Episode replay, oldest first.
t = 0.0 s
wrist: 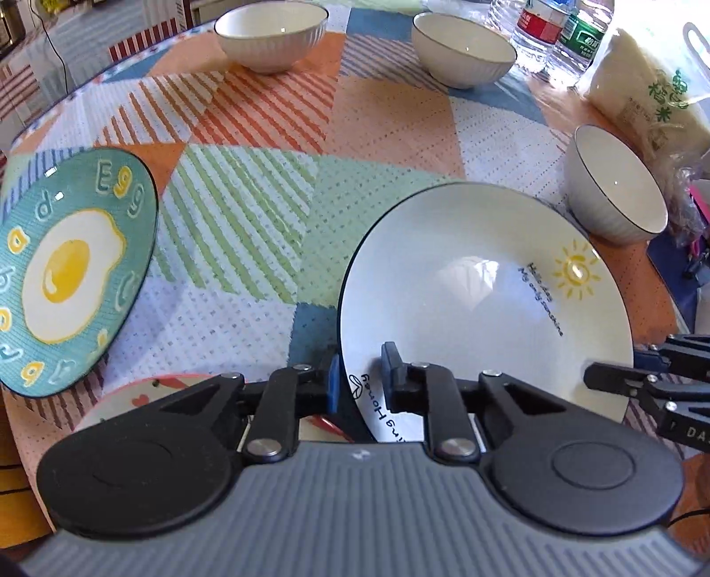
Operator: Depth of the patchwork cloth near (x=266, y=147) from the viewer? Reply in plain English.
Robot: I'd estimate 9.8 inches.
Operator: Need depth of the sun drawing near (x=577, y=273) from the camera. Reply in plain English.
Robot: Depth: 7.5 inches.
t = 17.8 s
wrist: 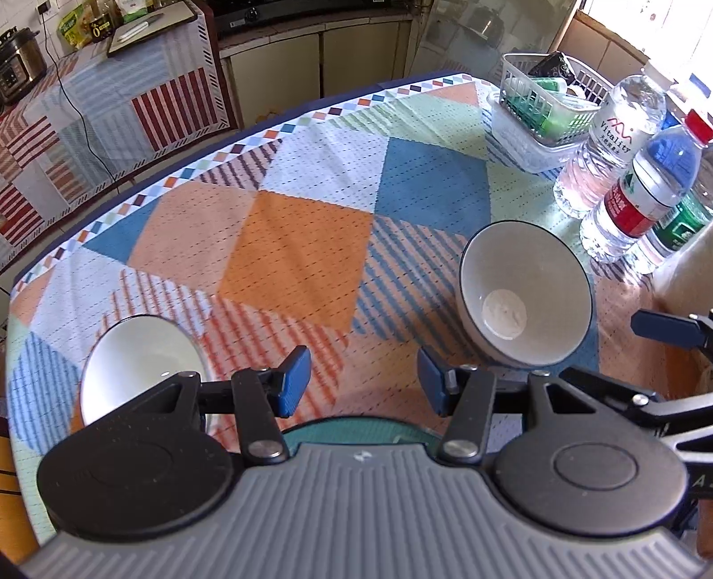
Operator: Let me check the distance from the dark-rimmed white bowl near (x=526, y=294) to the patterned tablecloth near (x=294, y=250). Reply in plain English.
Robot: Somewhere around 8.4 inches.
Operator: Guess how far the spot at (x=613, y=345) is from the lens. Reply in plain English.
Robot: It's 10.4 inches away.
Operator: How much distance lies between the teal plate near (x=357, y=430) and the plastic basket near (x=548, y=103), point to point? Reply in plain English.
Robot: They're about 13.8 inches apart.
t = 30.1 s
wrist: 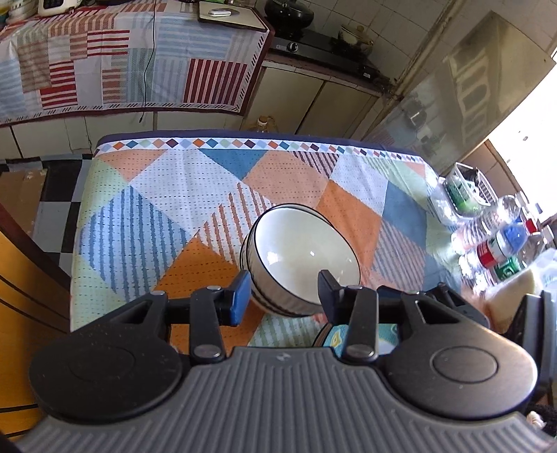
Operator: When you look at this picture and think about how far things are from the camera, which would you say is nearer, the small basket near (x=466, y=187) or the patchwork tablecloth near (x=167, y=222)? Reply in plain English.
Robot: The patchwork tablecloth is the nearer one.
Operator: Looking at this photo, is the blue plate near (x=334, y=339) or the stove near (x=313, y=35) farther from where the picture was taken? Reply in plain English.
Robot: The stove, it's more distant.
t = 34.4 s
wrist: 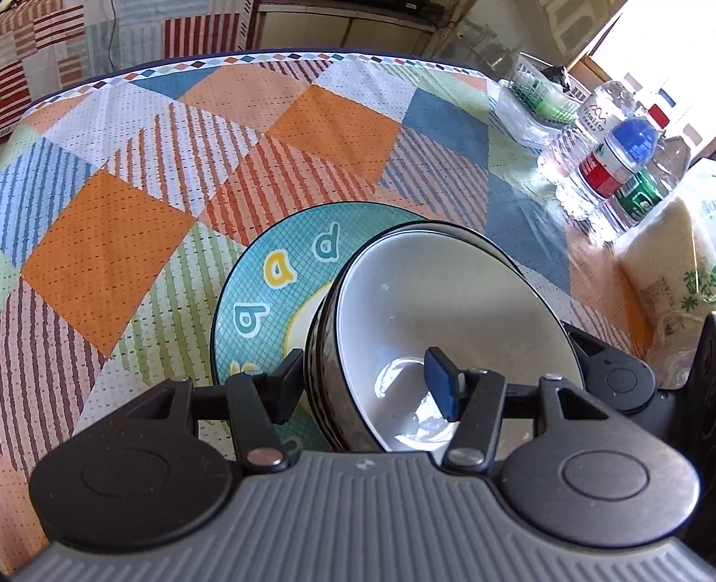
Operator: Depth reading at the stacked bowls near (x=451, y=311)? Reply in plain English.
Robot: 5.8 inches.
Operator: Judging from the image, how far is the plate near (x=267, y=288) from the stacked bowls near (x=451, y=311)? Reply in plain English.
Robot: I'd say 4.4 inches.
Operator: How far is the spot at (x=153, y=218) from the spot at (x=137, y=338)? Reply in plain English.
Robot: Around 3.9 inches.
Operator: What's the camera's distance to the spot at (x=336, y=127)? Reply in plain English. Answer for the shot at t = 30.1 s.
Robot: It's about 59.2 inches away.
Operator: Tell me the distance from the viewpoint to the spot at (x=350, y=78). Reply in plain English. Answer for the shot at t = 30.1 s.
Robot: 48.4 inches from the camera.
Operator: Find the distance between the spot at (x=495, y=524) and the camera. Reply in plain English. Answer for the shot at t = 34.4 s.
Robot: Close to 1.7 inches.
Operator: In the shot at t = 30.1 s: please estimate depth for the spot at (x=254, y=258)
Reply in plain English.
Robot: I'd estimate 8.8 inches.
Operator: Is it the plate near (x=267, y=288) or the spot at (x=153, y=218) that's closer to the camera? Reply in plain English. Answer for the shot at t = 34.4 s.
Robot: The closer one is the plate near (x=267, y=288).
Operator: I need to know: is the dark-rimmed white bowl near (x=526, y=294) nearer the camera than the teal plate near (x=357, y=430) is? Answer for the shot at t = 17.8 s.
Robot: no
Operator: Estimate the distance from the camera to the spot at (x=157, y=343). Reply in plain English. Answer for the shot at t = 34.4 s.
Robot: Close to 7.8 inches.
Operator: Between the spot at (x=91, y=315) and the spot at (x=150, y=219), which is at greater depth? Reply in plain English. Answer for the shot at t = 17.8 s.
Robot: The spot at (x=150, y=219) is farther.
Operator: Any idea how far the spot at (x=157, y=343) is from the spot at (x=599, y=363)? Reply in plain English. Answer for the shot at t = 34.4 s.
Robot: The distance is about 10.9 inches.
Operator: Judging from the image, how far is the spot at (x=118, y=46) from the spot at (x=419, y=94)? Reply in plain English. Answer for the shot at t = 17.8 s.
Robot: Best guess: 33.1 inches.
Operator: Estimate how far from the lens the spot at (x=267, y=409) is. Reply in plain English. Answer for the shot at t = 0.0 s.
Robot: Roughly 3.1 inches from the viewpoint.
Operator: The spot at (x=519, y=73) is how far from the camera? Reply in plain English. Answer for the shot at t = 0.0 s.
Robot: Approximately 14.5 inches.
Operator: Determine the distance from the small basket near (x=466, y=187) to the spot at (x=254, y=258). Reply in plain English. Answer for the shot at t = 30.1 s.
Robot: About 19.8 inches apart.
